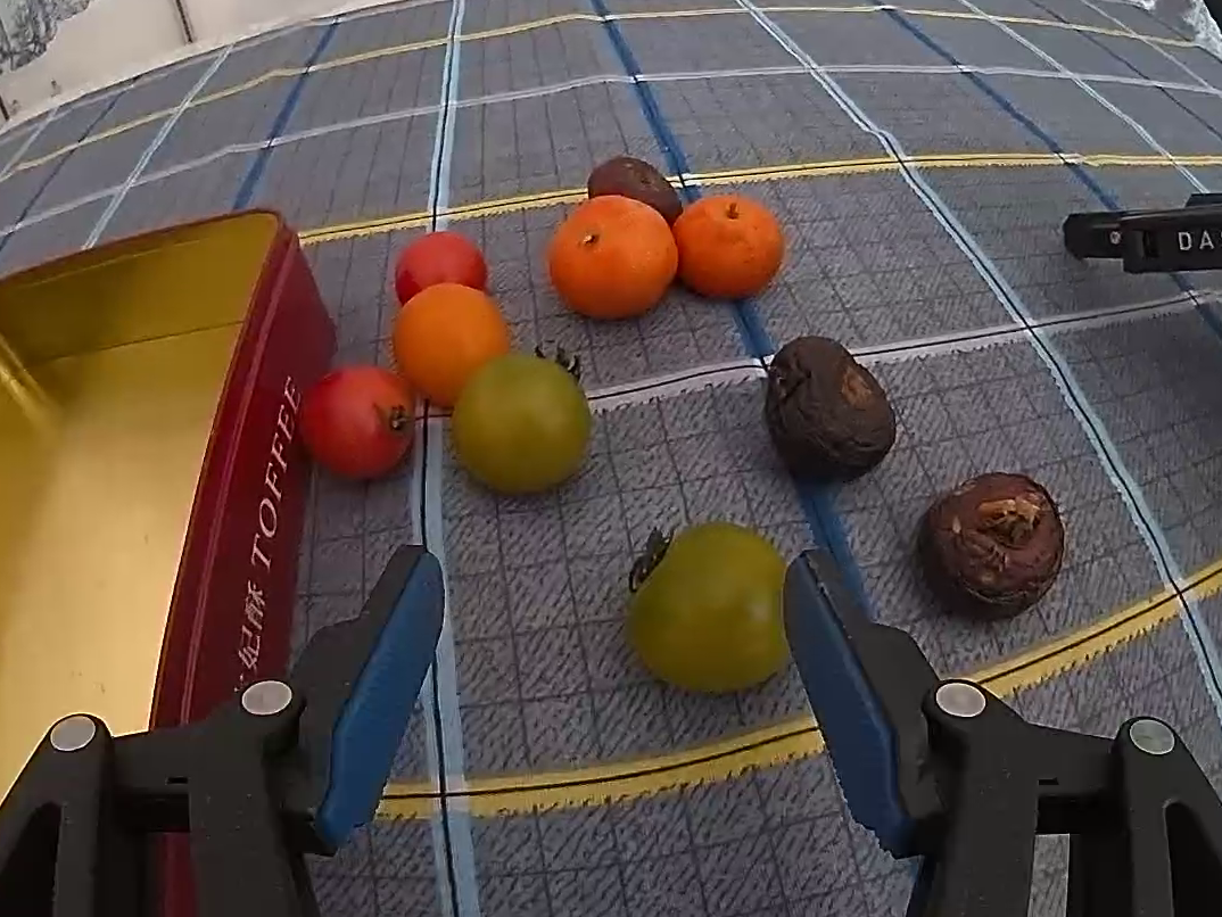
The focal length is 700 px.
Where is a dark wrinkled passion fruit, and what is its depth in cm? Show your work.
Location: (831, 420)
Edge pixels: (790, 341), (857, 474)
Size in the image = sqrt((857 - 790)^2 + (474 - 341)^2) = 149 px
Physical size: about 3.9 cm
Distance from the camera = focal length * physical size / size in the image = 700 * 3.9 / 149 = 18.3 cm
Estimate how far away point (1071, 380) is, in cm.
20.2
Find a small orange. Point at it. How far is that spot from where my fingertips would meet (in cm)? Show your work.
Where the fingertips would meet: at (607, 558), depth: about 13.1 cm
Small orange: at (451, 328), depth: about 19.3 cm
Ahead = object depth - fingertip depth = 19.3 - 13.1 = 6.2 cm
Right of the fingertips: about -4.4 cm
Down from the fingertips: about -4.8 cm
Total distance = sqrt(ahead^2 + right^2 + down^2) = sqrt(6.2^2 + (-4.4)^2 + (-4.8)^2) = 9.0 cm
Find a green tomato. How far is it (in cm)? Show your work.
Location: (521, 424)
Edge pixels: (505, 494), (536, 356)
Size in the image = sqrt((536 - 505)^2 + (494 - 356)^2) = 141 px
Physical size: about 3.6 cm
Distance from the camera = focal length * physical size / size in the image = 700 * 3.6 / 141 = 17.9 cm
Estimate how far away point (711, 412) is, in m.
0.202
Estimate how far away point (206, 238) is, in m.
0.208
